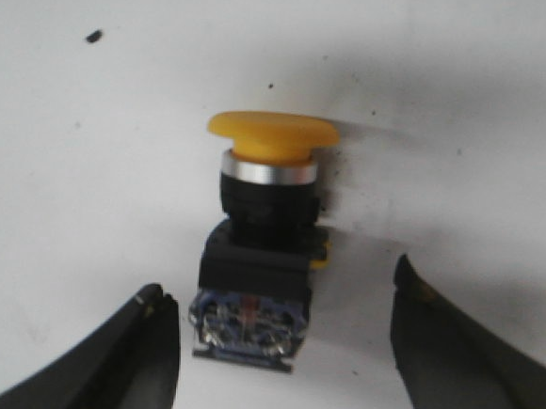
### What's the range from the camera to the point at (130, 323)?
9 centimeters

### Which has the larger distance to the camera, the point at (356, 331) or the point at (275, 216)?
The point at (356, 331)

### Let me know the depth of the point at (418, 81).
14 centimeters

